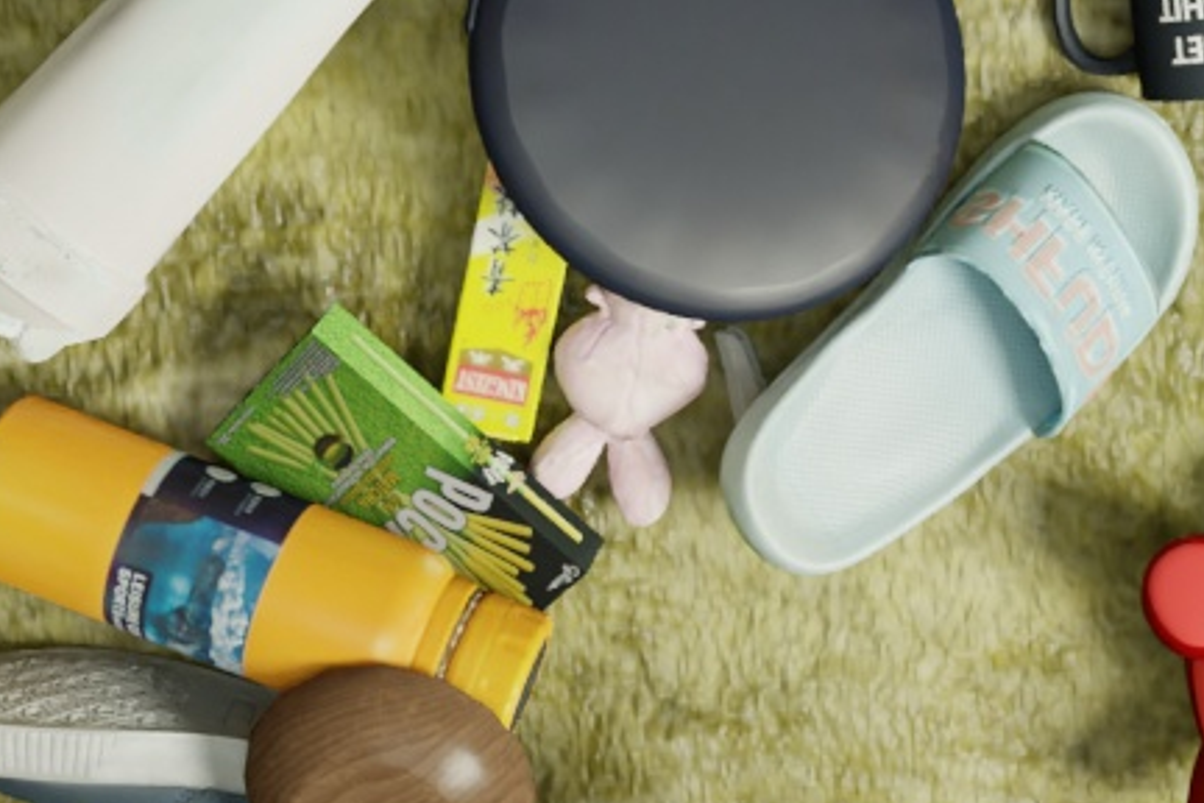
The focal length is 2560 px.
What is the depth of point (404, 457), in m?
1.044
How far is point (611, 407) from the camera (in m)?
1.037
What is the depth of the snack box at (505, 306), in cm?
105.3
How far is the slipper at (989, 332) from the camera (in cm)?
103.4
